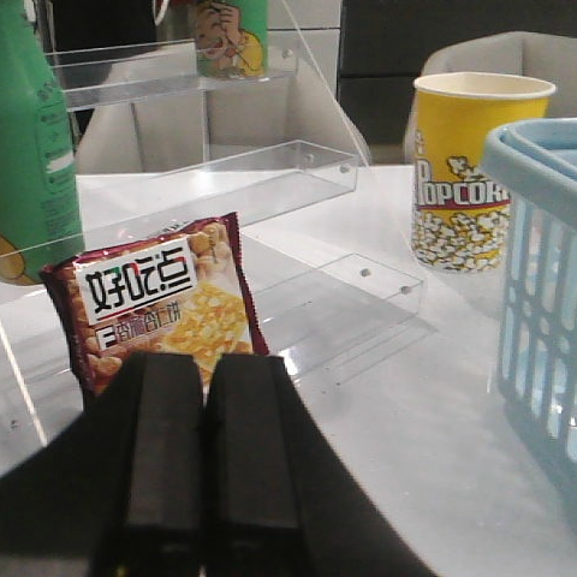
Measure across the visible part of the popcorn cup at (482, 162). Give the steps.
Actual span ≈ 19.3 cm
Edge pixels: (481, 270), (484, 74)
Span in pixels = √((484 − 481)² + (270 − 74)²) = 196 px
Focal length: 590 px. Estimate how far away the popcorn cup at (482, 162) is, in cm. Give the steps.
Distance from the camera = focal length × actual span ÷ span in pixels = 590 × 19.3 ÷ 196 = 58.1 cm
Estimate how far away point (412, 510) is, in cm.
33.8
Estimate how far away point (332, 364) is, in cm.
46.5
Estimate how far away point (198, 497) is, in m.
0.077
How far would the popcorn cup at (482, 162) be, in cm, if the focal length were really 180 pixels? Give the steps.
Distance from the camera = focal length × actual span ÷ span in pixels = 180 × 19.3 ÷ 196 = 17.7 cm
